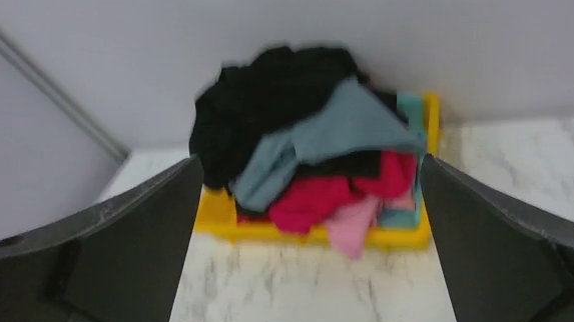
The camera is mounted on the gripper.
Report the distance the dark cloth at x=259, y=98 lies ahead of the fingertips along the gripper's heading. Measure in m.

0.239 m

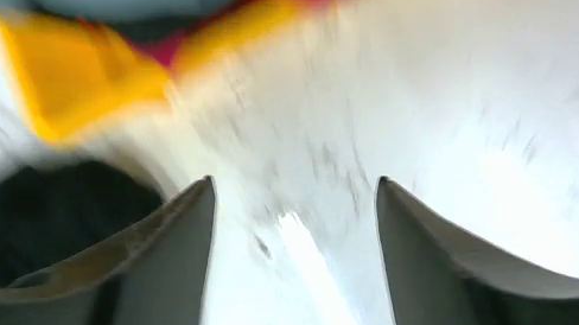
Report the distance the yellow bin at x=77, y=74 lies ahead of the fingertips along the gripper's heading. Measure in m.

0.128 m

